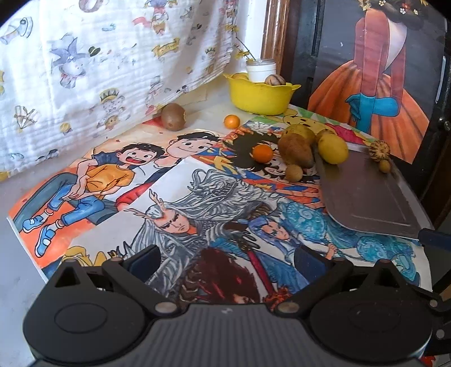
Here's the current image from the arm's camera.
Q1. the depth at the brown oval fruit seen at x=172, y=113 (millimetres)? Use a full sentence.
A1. From the viewpoint of this photo, the brown oval fruit seen at x=172, y=113 is 381 mm away.

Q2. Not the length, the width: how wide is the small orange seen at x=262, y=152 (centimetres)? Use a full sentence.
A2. For the small orange seen at x=262, y=152, the width is 3.4 cm.

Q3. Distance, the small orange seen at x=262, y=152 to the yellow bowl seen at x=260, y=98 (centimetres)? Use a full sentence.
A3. Taking depth into account, the small orange seen at x=262, y=152 and the yellow bowl seen at x=260, y=98 are 24.7 cm apart.

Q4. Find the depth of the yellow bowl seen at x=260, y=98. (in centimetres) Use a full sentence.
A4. The yellow bowl seen at x=260, y=98 sits 48.8 cm from the camera.

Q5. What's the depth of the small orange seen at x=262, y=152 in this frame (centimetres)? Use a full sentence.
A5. Looking through the camera, the small orange seen at x=262, y=152 is about 32.1 cm away.

